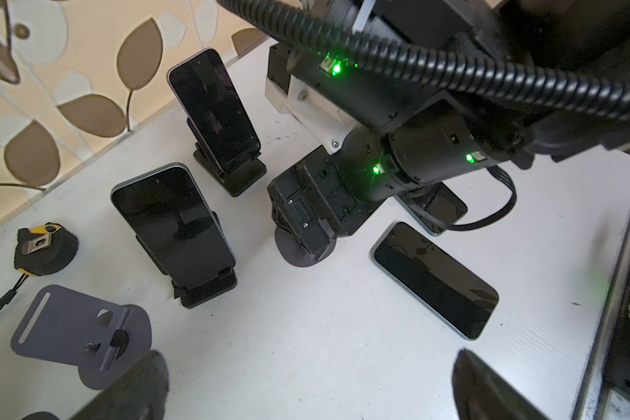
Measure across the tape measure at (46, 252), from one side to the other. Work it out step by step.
True span ~ 6.2 cm
Edges: (46, 224), (46, 274)
Span in the image = 274 - 224 = 50 px
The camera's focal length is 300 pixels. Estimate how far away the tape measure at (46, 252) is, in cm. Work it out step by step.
Distance = focal length * true span / span in the image = 300 * 6.2 / 50 = 37.2 cm
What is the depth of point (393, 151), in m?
0.179
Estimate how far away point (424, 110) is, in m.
0.151
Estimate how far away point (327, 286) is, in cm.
37.6
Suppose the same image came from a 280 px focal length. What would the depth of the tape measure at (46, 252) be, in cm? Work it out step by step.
Distance = focal length * true span / span in the image = 280 * 6.2 / 50 = 34.7 cm
